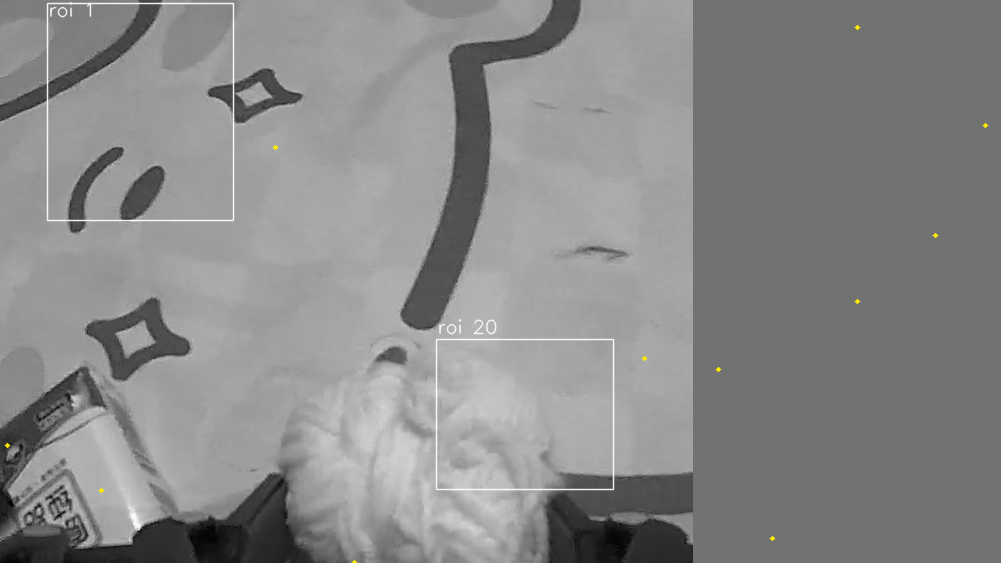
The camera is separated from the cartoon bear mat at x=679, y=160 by 22.3 cm.
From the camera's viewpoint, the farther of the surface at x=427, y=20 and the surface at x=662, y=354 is the surface at x=427, y=20.
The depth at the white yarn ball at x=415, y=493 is 11.5 cm.
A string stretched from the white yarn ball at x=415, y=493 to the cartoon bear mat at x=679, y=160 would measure 17.2 cm.
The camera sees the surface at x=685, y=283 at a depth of 20.3 cm.
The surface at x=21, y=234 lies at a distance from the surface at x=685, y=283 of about 22.8 cm.
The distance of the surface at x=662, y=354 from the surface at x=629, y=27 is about 14.0 cm.
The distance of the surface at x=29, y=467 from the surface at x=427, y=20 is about 21.2 cm.
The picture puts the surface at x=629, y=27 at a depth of 25.1 cm.
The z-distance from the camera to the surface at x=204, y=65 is 26.2 cm.
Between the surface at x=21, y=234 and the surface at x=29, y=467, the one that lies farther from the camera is the surface at x=21, y=234.
